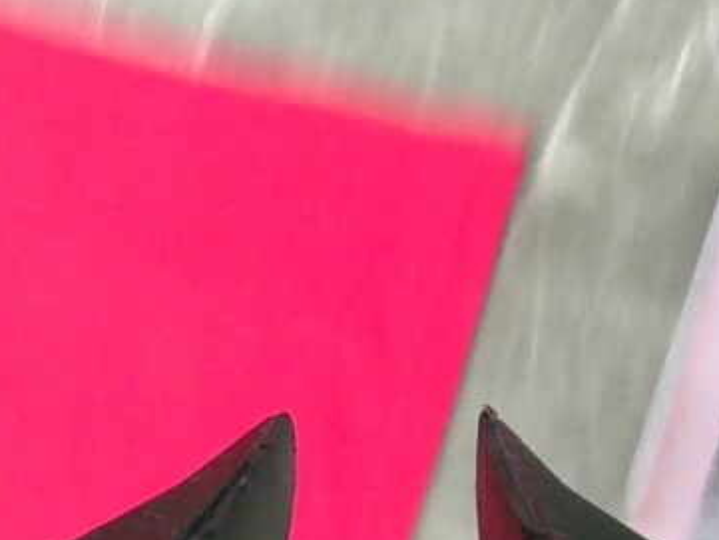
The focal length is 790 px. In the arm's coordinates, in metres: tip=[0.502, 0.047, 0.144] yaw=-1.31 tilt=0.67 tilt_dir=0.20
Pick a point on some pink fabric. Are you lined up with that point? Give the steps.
Pink fabric: at (50, 264)
Going straight down, the gripper lands at: (383, 317)
Offset right in the image ≈ -0.114 m
Offset up in the image ≈ 0.020 m
Image right, in the arm's axes = (cos(yaw), sin(yaw)) = (cos(-1.31), sin(-1.31)) = (0.258, -0.966)
Image up, in the arm's axes = (-sin(yaw), cos(yaw)) = (0.966, 0.258)
Move = offset right * image right + offset up * image up = -0.114 * (0.258, -0.966) + 0.020 * (0.966, 0.258) = (-0.010, 0.115) m
New position = tip + move = (0.502, 0.047) + (-0.010, 0.115) = (0.492, 0.162) m
Length of the move = sqrt((-0.010)^2 + 0.115^2) = 0.115 m
Lined up (within 0.02 m)? 0.115 >= 0.02, so no
